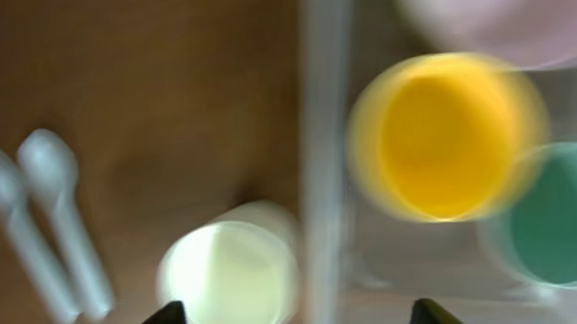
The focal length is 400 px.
Compared with panning left, does panning the camera right carry more or less chance of the pink bowl @ (549, 10) blocking the middle of the view? -> more
Where would you grab the yellow cup @ (447, 119), its right or left side, to pull it in toward the middle of the image? -> left
